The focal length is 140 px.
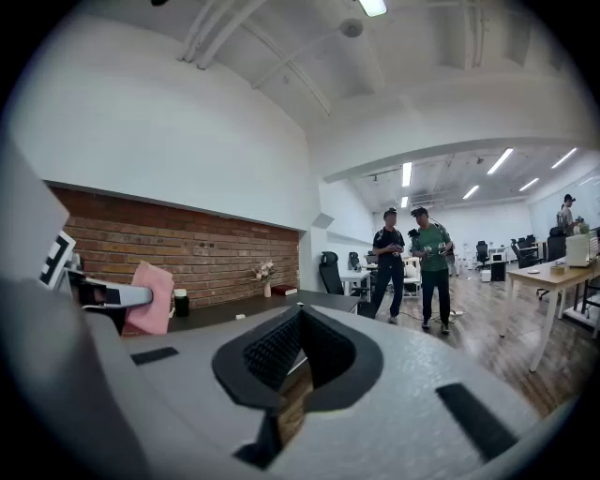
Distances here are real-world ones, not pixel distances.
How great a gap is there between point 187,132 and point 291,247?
4.794 ft

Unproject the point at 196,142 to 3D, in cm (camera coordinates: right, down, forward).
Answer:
(-74.0, -65.5, 75.0)

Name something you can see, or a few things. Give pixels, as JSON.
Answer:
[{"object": "cloth", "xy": [159, 314]}]

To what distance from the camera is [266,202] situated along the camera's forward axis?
4.111ft

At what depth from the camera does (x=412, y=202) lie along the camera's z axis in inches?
173.85

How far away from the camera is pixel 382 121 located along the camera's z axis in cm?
131.4

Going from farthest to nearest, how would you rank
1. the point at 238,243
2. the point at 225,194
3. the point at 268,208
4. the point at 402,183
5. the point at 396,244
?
the point at 402,183, the point at 396,244, the point at 268,208, the point at 238,243, the point at 225,194

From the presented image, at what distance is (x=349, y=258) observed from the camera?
3.21 meters

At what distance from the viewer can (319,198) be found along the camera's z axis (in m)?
1.68

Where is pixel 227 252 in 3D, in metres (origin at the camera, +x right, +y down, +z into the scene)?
(-0.592, 0.131, 1.046)

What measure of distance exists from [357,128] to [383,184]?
8.710 ft

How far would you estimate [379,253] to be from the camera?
201.5 centimetres

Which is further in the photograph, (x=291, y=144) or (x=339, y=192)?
(x=339, y=192)

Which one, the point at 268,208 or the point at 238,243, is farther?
the point at 268,208

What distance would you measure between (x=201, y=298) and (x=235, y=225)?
63.0 cm

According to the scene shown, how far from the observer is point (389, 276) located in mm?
1938

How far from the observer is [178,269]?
2.420 feet

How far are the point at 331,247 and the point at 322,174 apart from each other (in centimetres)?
128.1
